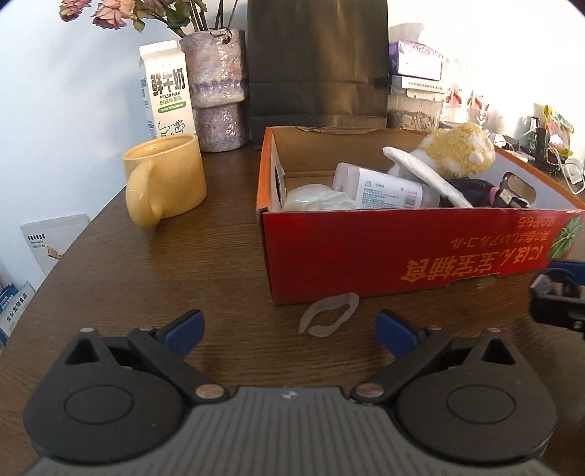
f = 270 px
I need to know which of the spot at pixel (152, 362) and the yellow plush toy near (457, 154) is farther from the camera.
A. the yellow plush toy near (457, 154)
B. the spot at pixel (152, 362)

A

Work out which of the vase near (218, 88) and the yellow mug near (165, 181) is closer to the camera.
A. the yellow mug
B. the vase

A

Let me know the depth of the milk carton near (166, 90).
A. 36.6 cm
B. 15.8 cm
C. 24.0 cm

A

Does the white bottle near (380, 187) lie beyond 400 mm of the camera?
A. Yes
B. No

B

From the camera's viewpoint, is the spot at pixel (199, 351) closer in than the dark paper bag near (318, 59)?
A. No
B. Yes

B

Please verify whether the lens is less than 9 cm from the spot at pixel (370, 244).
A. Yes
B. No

B

